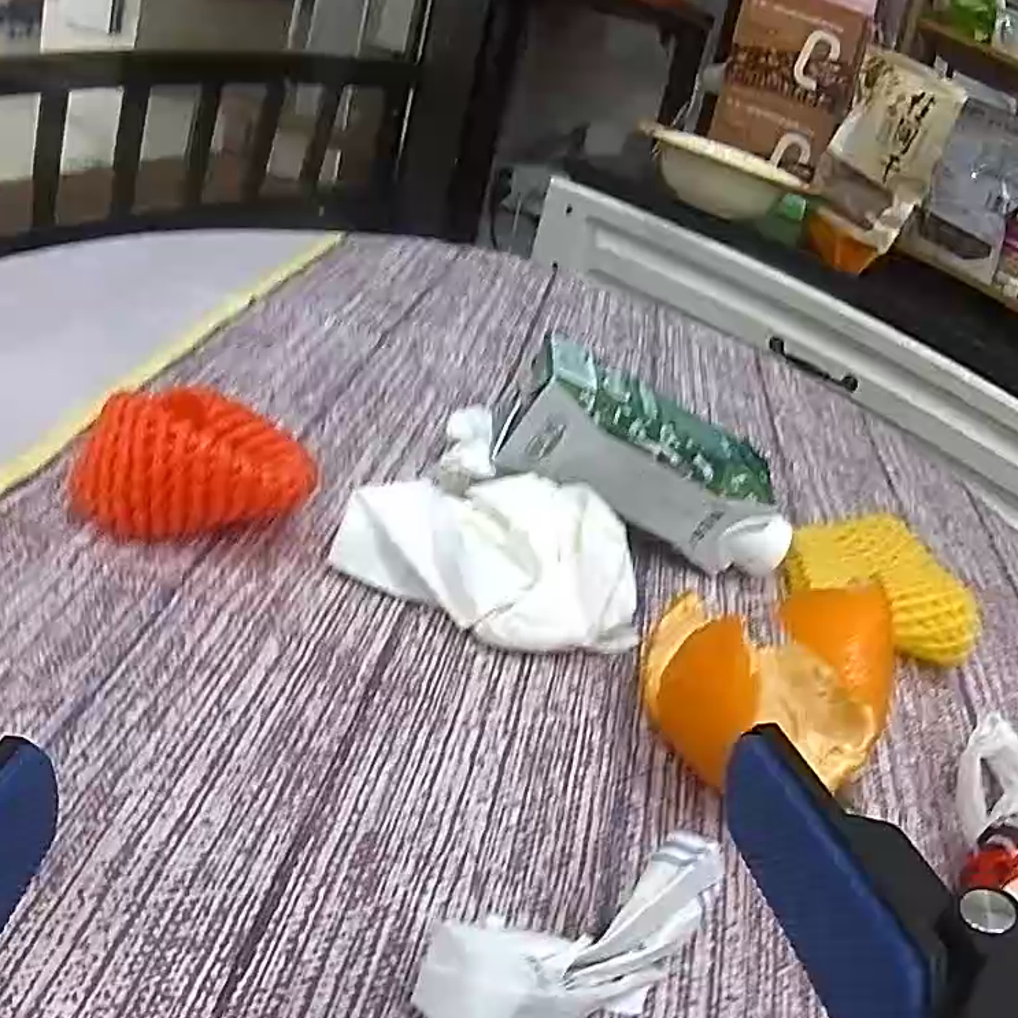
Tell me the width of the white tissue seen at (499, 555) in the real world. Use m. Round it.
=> 0.06 m.
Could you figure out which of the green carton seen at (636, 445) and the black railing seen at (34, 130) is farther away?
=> The black railing.
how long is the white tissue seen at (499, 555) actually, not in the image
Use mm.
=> 110 mm.
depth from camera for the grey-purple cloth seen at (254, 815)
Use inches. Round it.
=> 9 in.
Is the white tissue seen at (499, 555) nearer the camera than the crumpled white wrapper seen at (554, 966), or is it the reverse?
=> The crumpled white wrapper.
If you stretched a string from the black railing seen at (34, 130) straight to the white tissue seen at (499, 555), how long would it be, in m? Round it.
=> 1.11 m.
